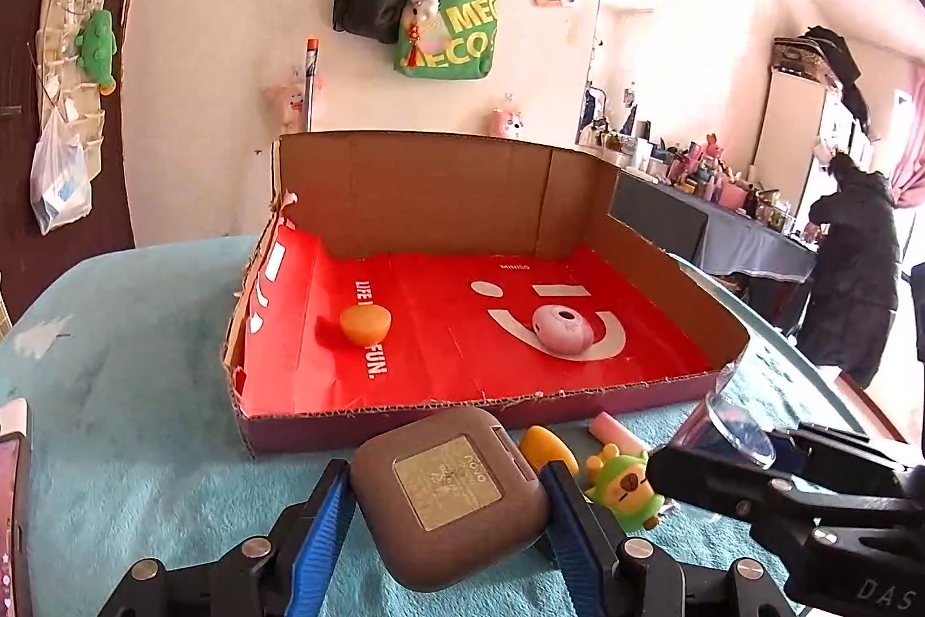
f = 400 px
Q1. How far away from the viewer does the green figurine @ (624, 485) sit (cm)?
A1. 18 cm

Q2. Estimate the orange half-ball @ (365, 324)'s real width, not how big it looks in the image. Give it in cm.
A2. 4 cm

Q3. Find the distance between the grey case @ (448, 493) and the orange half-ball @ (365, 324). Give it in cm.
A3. 20 cm

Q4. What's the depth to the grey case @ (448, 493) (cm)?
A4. 10 cm

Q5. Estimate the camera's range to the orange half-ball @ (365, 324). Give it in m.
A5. 0.28 m

